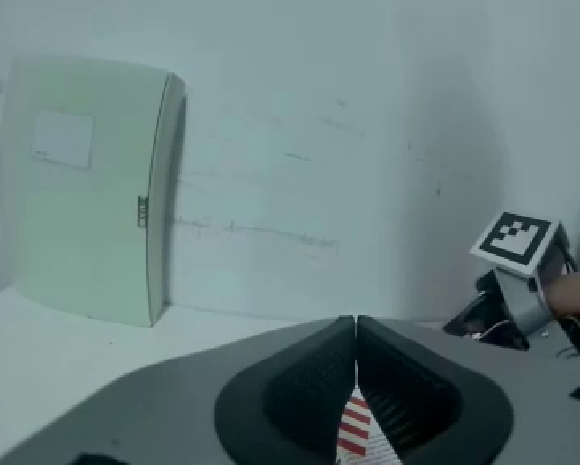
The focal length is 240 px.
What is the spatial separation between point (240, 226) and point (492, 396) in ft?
1.13

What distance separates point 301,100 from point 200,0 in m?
0.21

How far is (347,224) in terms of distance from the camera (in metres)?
0.37

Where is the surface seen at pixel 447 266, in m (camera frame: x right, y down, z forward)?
(0.298, 0.075, 0.408)

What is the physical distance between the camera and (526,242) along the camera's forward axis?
146mm

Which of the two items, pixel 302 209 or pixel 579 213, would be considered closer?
pixel 302 209

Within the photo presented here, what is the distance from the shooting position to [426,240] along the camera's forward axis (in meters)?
0.39

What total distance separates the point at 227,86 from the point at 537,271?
1.318 ft

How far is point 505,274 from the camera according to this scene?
151mm

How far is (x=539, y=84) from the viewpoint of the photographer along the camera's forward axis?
0.30m

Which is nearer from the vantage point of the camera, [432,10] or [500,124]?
[432,10]

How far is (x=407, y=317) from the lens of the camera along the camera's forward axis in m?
0.44

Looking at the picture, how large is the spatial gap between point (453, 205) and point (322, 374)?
41.0 centimetres

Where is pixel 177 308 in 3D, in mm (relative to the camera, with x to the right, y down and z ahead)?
(-178, 120, 384)

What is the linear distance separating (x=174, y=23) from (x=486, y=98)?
539 millimetres

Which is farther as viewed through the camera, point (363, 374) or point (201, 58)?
point (201, 58)

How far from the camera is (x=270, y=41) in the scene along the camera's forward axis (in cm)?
28.1

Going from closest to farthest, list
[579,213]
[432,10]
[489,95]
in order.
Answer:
1. [432,10]
2. [489,95]
3. [579,213]

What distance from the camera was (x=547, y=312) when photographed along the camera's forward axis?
0.12 m

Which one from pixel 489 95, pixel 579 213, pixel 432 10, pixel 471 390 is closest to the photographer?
pixel 471 390

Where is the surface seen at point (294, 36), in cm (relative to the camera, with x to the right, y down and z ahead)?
(-0.7, -27.2, 27.9)

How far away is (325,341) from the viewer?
90 millimetres

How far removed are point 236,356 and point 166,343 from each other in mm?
297
